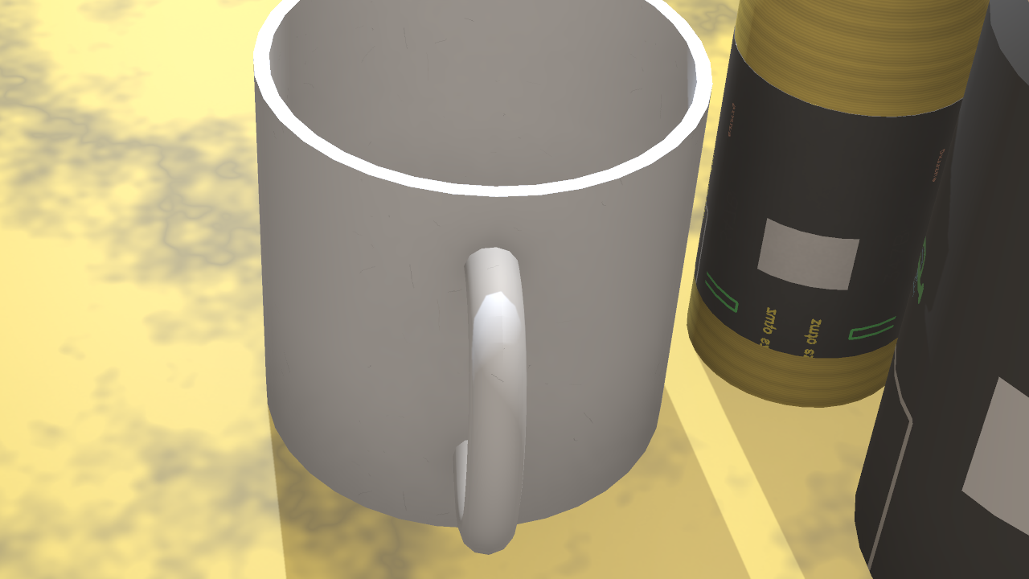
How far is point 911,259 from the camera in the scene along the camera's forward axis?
372 millimetres

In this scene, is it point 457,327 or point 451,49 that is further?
point 451,49

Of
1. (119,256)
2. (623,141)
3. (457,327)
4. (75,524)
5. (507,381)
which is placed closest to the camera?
(507,381)

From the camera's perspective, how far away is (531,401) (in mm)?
338

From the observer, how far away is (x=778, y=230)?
0.365 meters

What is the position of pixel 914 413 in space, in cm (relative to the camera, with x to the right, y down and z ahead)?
(7.3, 2.3, 32.1)

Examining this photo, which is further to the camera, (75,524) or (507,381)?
(75,524)

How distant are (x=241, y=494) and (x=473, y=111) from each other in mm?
100

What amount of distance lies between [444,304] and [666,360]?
6.9 centimetres

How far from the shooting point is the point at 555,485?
1.170 feet

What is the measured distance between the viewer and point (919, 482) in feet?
1.060

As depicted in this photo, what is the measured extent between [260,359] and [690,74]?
0.389 ft

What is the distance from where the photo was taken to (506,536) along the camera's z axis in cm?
31.0

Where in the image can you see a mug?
(436, 246)

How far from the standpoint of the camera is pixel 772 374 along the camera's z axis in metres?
0.388

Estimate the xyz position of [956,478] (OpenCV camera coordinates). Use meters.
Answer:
(0.079, 0.034, 0.312)

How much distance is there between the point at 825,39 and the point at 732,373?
0.090 metres

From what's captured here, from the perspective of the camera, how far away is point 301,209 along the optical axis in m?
0.324
